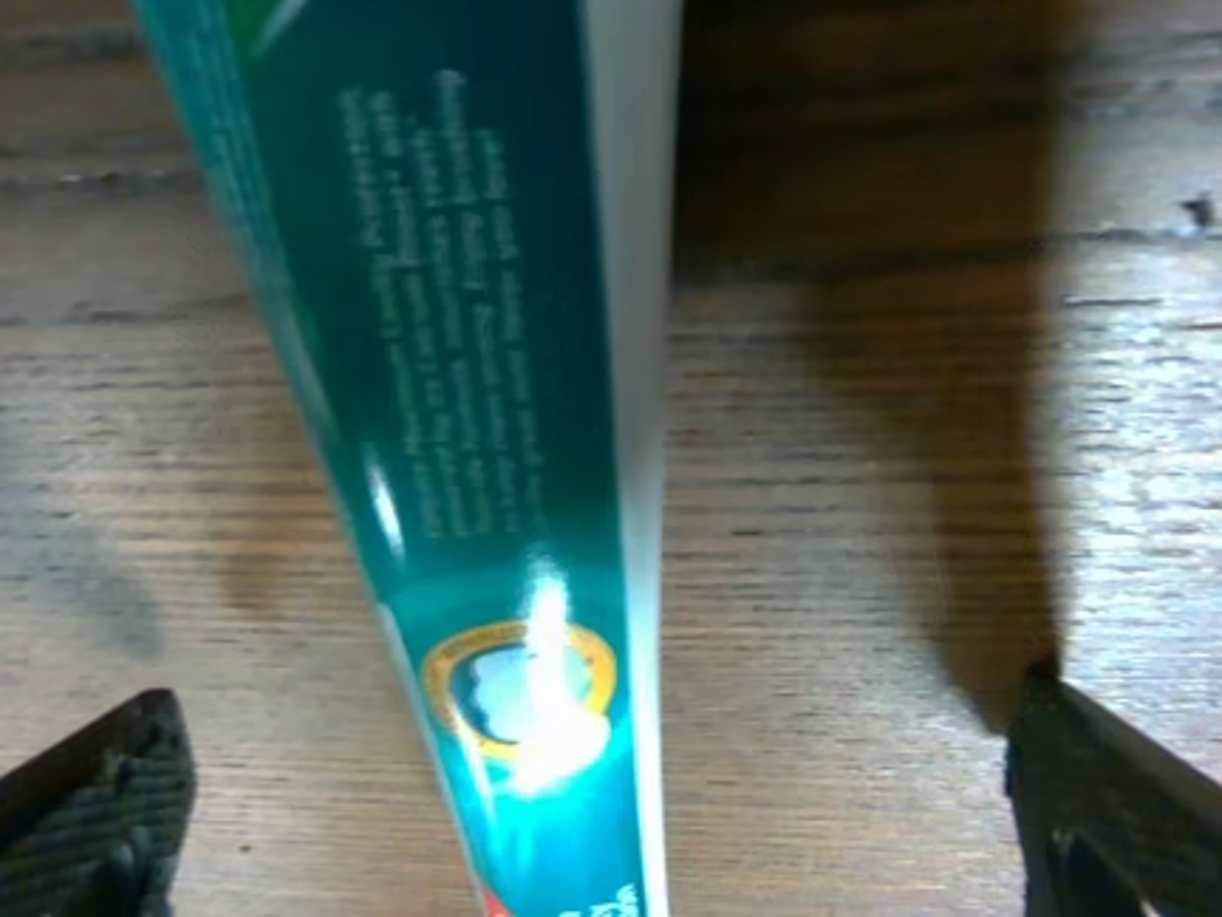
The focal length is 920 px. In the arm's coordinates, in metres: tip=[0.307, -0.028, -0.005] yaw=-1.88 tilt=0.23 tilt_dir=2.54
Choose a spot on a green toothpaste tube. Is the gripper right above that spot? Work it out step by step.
Green toothpaste tube: pixel (417, 49)
Spot straight below the gripper: (561, 741)
Offset right in the image ≈ -0.007 m
Offset up in the image ≈ 0.070 m
Image right, in the arm's axes = (cos(yaw), sin(yaw)) = (cos(-1.88), sin(-1.88)) = (-0.304, -0.953)
Image up, in the arm's axes = (-sin(yaw), cos(yaw)) = (0.953, -0.304)
Move = offset right * image right + offset up * image up = -0.007 * (-0.304, -0.953) + 0.070 * (0.953, -0.304) = (0.069, -0.015) m
Target = tip + move = (0.307, -0.028) + (0.069, -0.015) = (0.376, -0.043) m
Distance to move = sqrt(0.069^2 + (-0.015)^2) = 0.071 m
Lined up (within 0.02 m)? 0.071 >= 0.02, so no
